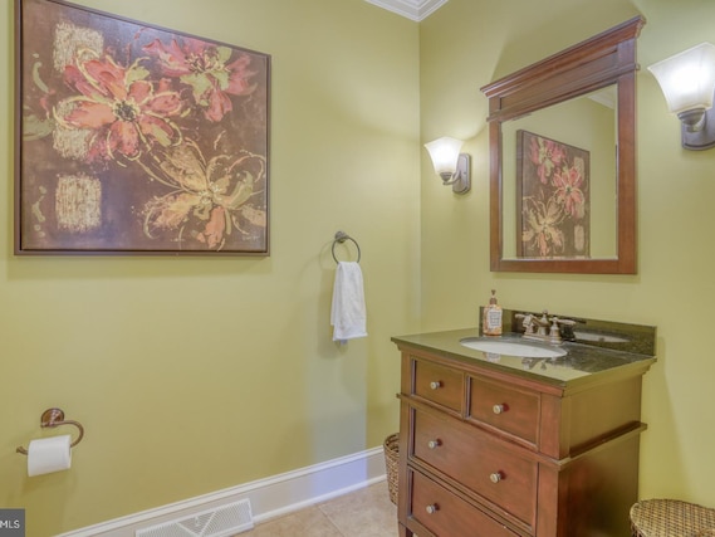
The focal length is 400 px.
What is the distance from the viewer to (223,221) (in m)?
1.84

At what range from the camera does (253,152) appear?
75.0 inches

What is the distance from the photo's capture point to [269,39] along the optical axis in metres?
1.97

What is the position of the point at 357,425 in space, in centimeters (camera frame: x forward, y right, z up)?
(229, 0, -89)

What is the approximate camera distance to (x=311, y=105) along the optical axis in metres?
2.09

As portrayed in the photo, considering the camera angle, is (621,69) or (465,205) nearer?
(621,69)

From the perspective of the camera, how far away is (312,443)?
2126mm

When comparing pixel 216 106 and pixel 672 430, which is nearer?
pixel 672 430

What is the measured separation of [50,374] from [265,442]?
3.21ft

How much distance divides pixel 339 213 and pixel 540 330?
113 centimetres

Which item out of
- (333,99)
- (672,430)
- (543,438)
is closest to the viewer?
(543,438)

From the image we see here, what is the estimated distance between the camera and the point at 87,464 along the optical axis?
5.25ft

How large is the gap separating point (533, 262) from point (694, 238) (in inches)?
22.5

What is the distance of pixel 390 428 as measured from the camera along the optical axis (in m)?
2.44

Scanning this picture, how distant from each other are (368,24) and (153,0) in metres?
1.13

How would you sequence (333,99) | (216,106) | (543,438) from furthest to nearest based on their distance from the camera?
1. (333,99)
2. (216,106)
3. (543,438)

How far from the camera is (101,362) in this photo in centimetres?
162

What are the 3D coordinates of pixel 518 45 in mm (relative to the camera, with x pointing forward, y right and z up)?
(1922, 747, 1037)

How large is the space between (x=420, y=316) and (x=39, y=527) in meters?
2.03

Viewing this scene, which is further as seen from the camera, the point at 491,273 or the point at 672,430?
the point at 491,273

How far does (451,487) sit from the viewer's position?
1.52m

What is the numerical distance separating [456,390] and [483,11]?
73.4 inches

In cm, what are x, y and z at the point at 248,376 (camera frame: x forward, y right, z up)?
(194, -53, -52)
